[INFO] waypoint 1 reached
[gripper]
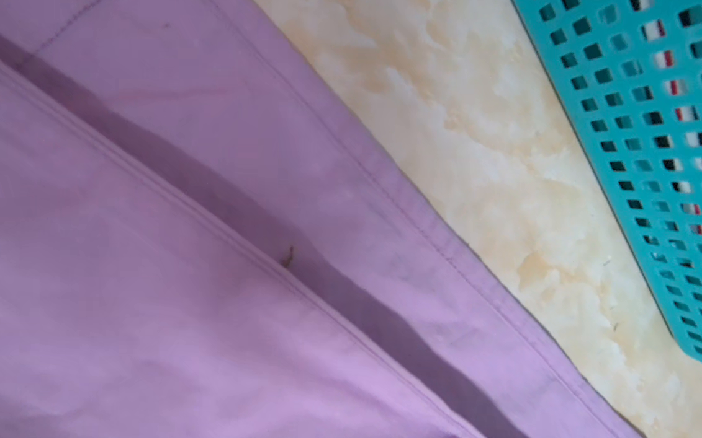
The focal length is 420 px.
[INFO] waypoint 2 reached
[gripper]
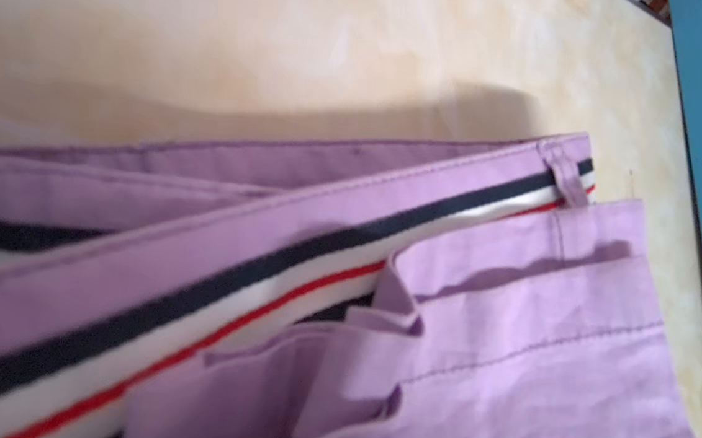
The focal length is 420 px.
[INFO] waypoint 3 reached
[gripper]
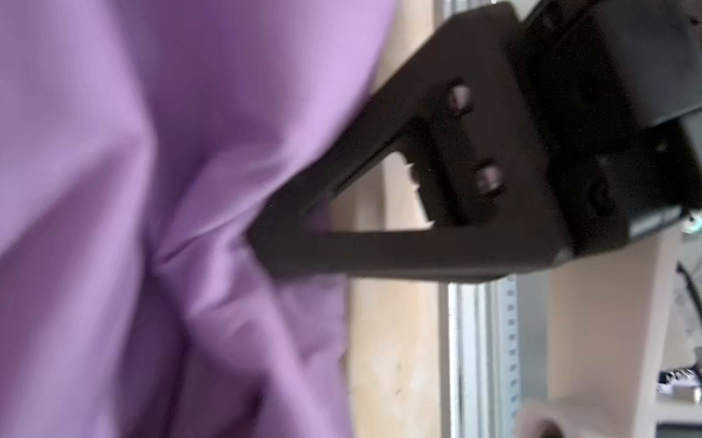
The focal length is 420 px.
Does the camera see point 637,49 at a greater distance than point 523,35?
No
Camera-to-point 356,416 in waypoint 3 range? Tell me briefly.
Looks like 160 millimeters.
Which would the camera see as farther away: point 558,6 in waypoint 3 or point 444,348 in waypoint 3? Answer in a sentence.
That would be point 444,348 in waypoint 3.
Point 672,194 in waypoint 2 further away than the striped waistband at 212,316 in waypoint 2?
Yes
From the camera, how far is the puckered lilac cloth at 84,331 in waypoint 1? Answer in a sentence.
The depth is 121 millimeters.
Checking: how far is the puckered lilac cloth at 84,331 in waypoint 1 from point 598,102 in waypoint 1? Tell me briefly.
207 millimeters or so.
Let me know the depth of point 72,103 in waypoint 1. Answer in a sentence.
It's 125 millimeters away.
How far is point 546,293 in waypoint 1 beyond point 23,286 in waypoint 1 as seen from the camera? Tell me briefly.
Around 83 millimeters deeper.
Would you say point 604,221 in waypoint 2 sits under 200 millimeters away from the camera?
Yes
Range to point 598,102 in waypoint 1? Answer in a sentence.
I'd say 180 millimeters.
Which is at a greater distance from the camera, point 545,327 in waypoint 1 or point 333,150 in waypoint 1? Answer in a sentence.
Point 545,327 in waypoint 1 is more distant.
